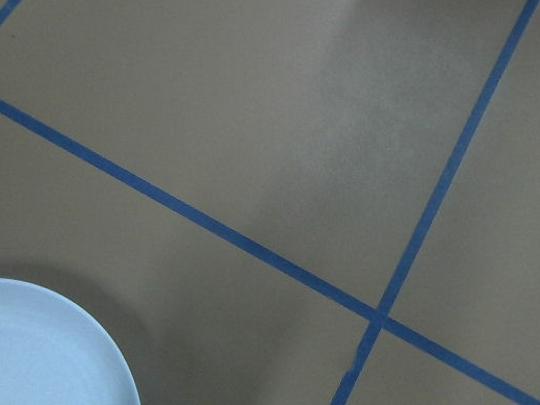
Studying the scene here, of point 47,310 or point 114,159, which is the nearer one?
point 47,310

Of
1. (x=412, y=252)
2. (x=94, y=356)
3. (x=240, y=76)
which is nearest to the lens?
(x=94, y=356)

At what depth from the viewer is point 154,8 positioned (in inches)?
16.47

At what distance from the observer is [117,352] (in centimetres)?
33.2

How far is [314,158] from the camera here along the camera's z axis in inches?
15.46

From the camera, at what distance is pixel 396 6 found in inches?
16.72

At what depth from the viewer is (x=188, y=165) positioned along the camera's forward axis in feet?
1.28

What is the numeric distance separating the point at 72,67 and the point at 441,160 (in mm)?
318

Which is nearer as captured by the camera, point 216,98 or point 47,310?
point 47,310

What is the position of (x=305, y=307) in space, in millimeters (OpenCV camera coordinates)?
(27, 80, 367)

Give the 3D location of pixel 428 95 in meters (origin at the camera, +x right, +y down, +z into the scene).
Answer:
(0.136, -0.092, 0.407)

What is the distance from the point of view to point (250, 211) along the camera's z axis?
38.2 centimetres

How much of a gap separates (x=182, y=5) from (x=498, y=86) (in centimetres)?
28.5

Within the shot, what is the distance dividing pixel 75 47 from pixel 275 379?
0.31 m

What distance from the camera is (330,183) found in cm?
38.9

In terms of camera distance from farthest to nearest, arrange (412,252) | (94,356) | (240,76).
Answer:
(240,76), (412,252), (94,356)

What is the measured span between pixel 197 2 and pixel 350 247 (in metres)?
0.25

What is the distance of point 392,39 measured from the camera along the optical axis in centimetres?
41.8

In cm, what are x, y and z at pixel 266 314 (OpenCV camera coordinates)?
(-0.2, 8.5, 36.6)

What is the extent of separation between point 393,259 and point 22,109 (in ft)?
1.06

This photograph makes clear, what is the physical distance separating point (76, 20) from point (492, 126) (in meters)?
0.37

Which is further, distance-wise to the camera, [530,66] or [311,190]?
[530,66]

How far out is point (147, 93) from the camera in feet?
1.32
